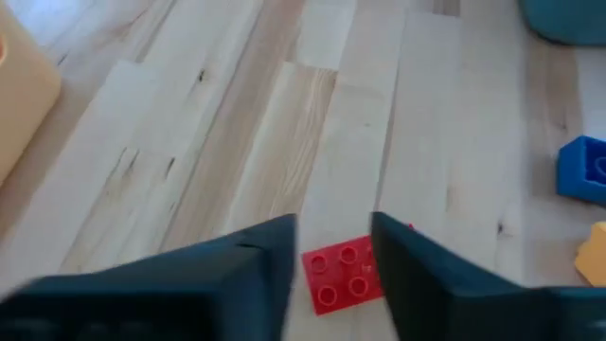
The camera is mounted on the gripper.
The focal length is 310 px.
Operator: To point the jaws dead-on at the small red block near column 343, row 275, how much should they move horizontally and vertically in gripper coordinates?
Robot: 0.9 centimeters to the right and 4.7 centimeters down
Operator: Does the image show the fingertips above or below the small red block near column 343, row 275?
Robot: above
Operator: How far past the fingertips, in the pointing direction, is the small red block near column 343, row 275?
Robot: 3.3 centimeters
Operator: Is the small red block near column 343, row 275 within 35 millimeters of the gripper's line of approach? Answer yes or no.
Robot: no
